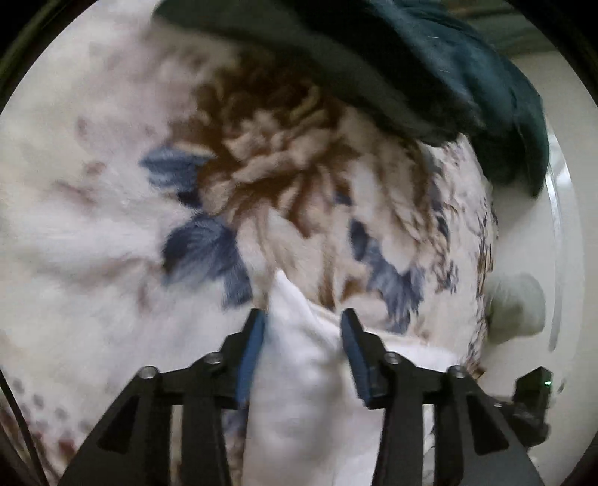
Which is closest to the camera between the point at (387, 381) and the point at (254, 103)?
The point at (387, 381)
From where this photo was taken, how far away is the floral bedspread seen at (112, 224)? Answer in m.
0.100 metres
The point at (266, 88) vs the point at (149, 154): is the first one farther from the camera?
Yep
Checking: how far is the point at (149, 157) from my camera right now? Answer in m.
0.112 metres
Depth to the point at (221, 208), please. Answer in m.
0.142 metres
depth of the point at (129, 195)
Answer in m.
0.106 metres
